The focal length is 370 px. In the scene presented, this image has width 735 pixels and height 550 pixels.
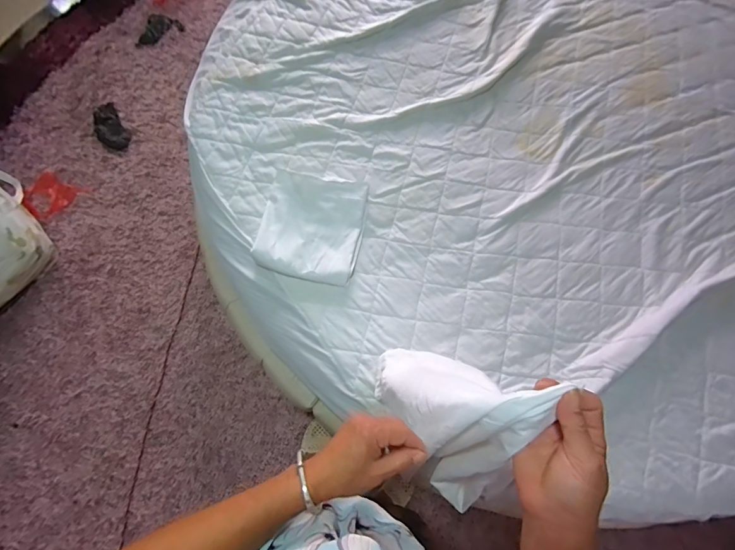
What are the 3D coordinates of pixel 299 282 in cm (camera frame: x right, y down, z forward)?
(-16.4, 1.9, 89.9)

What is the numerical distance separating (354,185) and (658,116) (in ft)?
2.973

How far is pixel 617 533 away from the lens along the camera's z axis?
1.166 metres

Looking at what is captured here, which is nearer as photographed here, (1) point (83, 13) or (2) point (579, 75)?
(2) point (579, 75)

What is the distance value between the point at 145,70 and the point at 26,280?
38.06 inches

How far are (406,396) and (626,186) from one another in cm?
86.9

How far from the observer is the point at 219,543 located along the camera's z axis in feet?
1.102

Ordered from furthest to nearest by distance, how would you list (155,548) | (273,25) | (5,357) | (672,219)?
(5,357) > (273,25) > (672,219) > (155,548)

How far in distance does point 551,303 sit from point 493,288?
0.138 meters

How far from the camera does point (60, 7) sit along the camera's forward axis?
1603 mm

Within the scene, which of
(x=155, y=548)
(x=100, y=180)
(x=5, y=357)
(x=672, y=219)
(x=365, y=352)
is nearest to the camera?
(x=155, y=548)

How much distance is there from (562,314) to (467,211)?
0.335 meters

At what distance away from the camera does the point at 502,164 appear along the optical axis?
1.000 metres

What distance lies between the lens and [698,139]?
1044 millimetres

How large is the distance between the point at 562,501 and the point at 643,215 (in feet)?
3.075

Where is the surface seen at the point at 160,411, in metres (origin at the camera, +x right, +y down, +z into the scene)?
(-0.698, 0.460, 1.249)

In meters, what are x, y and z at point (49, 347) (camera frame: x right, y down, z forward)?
(-1.121, 0.255, 1.309)

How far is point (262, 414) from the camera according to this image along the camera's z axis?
126.6 centimetres

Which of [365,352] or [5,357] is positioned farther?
[5,357]

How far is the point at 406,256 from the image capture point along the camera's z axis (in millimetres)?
918

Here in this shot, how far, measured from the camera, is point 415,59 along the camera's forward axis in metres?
1.085

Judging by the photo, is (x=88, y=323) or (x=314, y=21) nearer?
(x=314, y=21)

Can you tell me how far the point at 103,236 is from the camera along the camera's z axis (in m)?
1.444
